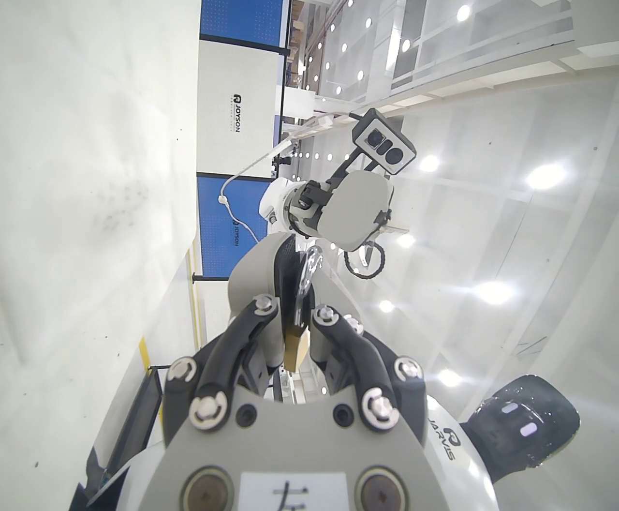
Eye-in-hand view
**Estimate the camera's range to the spot at pixel x=335, y=43.**
Roughly 10.77 metres from the viewpoint.

**Less than 2 metres from the camera: is that where the spot at pixel x=241, y=190 is?**
nope

**what depth is the spot at pixel x=230, y=39 at**
Around 2.37 metres.

